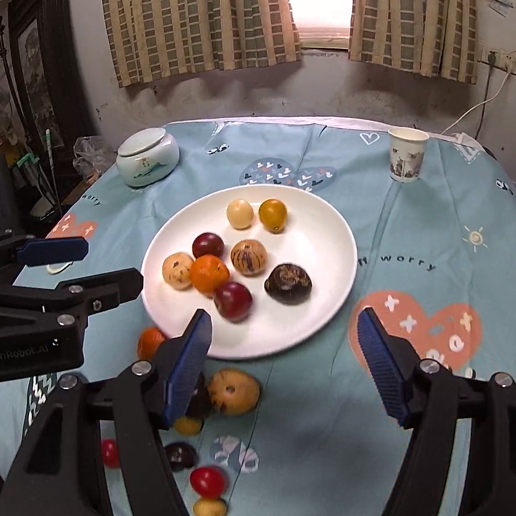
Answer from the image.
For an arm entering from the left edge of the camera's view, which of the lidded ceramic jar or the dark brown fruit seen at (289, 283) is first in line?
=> the lidded ceramic jar
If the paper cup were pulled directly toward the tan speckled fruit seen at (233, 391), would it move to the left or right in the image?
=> left
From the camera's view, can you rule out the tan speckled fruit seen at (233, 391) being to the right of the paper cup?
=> yes
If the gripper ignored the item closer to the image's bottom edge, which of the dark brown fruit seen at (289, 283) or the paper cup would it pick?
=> the paper cup
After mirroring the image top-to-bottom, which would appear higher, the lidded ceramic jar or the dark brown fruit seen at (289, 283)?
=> the dark brown fruit
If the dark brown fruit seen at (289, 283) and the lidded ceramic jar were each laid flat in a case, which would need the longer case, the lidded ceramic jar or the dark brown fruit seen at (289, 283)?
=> the lidded ceramic jar
